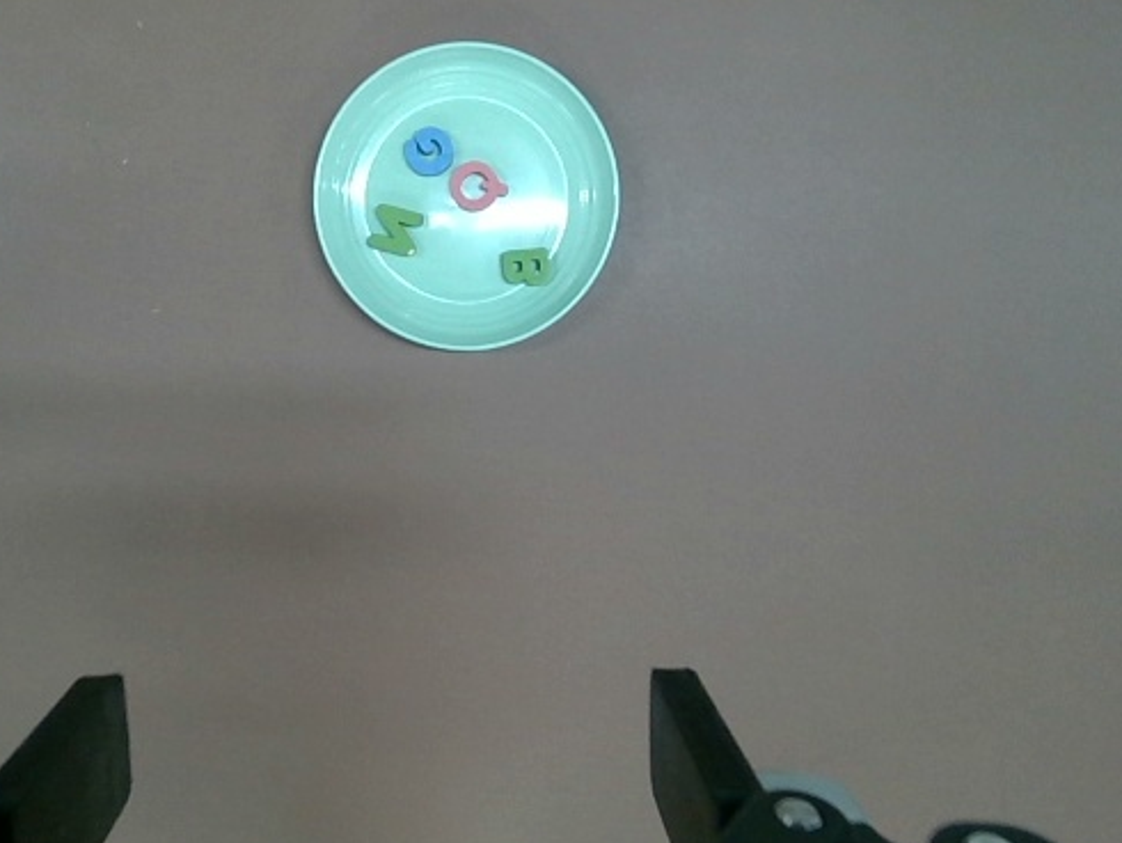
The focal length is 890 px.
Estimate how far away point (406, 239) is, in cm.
59.2
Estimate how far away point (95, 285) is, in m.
0.603
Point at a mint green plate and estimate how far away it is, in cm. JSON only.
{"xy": [470, 266], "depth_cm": 59.5}
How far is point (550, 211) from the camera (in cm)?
59.1
